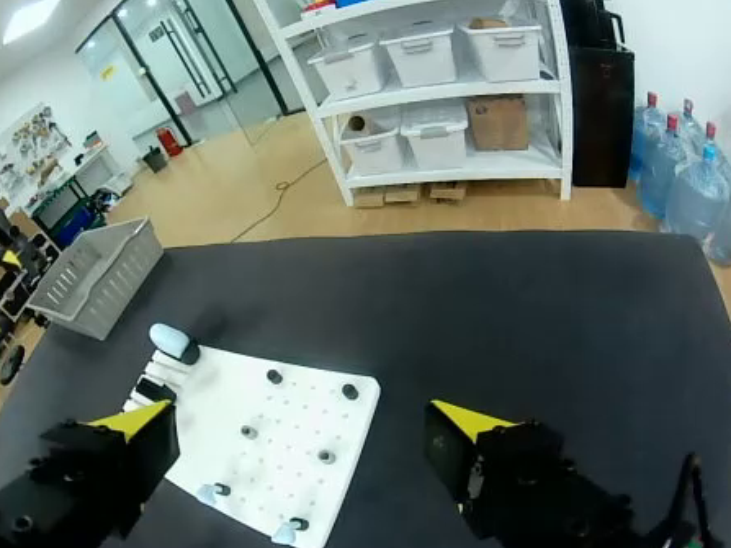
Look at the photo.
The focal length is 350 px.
| pixel (272, 532) vs pixel (56, 208) nearer | Pixel (272, 532). |
| pixel (295, 92) z distance from camera | 10.4 feet. |
| depth of pixel (138, 76) | 9.6 feet. |
| 3D distance between pixel (56, 208) and pixel (349, 512) | 12.8 feet. |
| pixel (41, 167) or pixel (349, 512) farther away | Pixel (41, 167). |
| pixel (287, 282) observed depth | 1.4 feet. |
